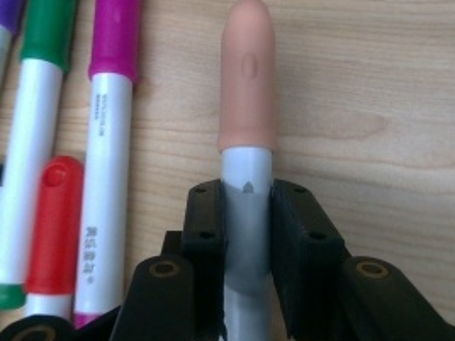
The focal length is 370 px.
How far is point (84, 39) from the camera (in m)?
0.149
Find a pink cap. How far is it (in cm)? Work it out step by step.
Location: (116, 26)
Endpoints: (94, 35), (138, 37)
Span in pixels = √((138 - 94)² + (37 - 35)²) = 44 px
Real span ≈ 1.5 cm
Distance from the camera = focal length · real span / span in pixels = 370 · 1.5 / 44 = 12.6 cm
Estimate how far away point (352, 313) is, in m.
0.066
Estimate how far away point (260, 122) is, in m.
0.096
